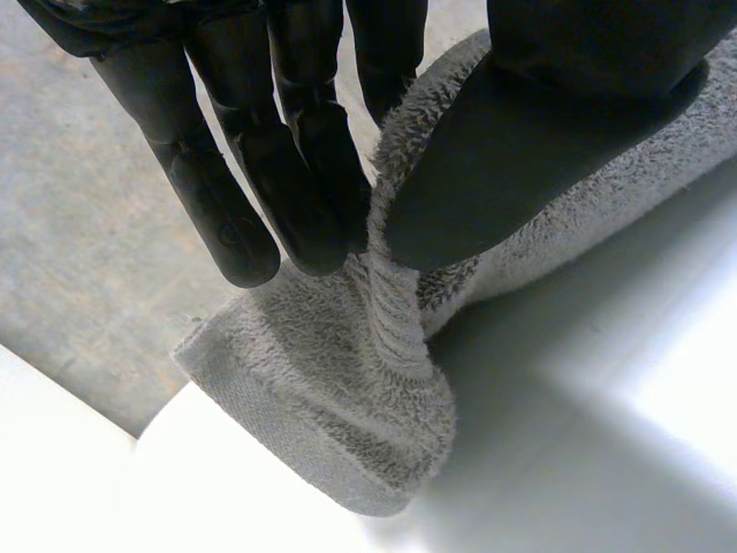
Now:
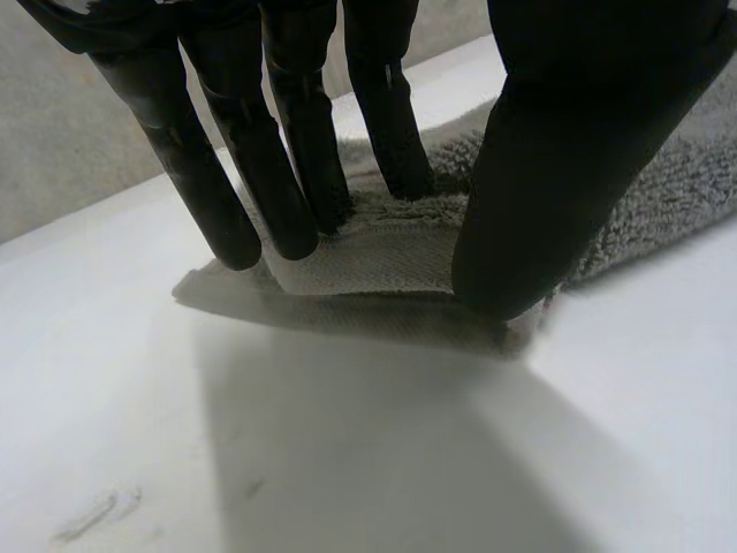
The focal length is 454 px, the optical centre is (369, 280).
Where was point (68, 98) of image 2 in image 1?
[184, 266]
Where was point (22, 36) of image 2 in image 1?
[141, 231]
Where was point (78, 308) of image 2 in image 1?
[272, 462]
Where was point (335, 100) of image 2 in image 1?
hidden
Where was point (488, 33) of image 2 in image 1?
hidden
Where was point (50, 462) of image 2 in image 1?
out of view
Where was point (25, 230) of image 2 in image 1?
[180, 387]
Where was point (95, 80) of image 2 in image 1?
[200, 243]
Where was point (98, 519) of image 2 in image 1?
out of view
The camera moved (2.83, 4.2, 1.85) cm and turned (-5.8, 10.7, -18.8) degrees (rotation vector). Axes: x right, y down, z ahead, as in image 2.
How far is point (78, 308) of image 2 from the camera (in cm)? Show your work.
Match in image 1: (272, 462)
Lens distortion: small
Without the rotation = (272, 462) rotated by (5.8, -10.7, 18.8) degrees = (135, 366)
Parallax in y = 366 - 308 = 58 px
Pixels from centre = 366 - 280 = 86 px
Depth = (focal length · move down - pixels from centre · move ahead) / parallax = (454 · 4.2 - 86 · 1.85) / 58 = (1906.8 - 159.1) / 58 = 1747.7 / 58 = 30.1 cm
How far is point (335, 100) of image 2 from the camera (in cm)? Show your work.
Match in image 1: hidden, so can't triangulate
Depth by eye ≈ 66.1 cm
